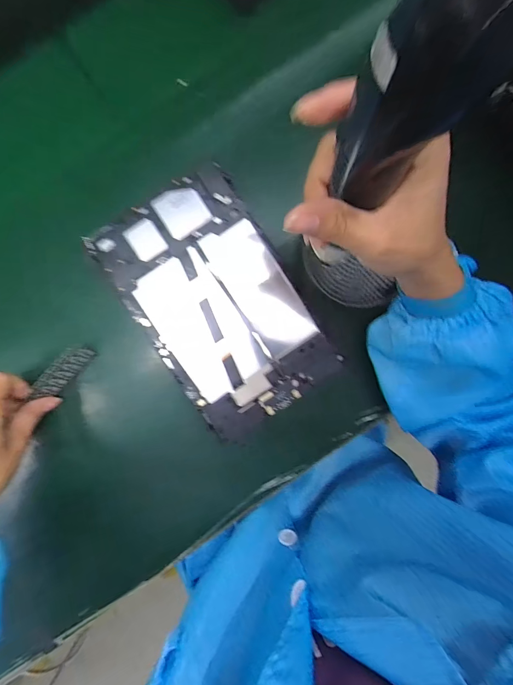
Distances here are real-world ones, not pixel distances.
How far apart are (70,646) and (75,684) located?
0.109 m

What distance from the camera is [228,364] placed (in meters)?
0.333

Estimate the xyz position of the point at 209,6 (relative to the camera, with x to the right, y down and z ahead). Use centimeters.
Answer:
(-4.5, -32.4, 32.1)

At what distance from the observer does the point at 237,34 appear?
319 mm

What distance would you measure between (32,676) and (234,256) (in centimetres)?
129.2

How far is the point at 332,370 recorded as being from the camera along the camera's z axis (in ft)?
1.105

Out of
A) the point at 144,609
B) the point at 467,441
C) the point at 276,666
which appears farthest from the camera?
the point at 144,609

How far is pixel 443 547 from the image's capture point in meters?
0.244

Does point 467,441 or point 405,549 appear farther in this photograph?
point 467,441

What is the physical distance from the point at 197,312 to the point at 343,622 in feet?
0.870

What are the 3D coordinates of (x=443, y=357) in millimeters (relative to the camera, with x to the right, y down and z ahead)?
(142, 11, 253)

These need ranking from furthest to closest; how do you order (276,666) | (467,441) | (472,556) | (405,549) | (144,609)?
(144,609) → (467,441) → (405,549) → (472,556) → (276,666)

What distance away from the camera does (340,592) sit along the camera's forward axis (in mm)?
242

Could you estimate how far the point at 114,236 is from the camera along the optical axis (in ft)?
1.041

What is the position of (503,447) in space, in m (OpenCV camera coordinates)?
(0.201, 0.085, 0.270)

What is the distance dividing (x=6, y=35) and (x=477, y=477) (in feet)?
2.087

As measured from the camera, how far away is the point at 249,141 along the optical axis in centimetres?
33.0

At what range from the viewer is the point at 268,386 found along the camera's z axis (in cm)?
32.9

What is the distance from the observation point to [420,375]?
281mm

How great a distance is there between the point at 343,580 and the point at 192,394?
0.198m

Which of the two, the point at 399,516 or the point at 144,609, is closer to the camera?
the point at 399,516

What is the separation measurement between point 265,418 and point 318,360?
81mm

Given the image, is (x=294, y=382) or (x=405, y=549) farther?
(x=294, y=382)
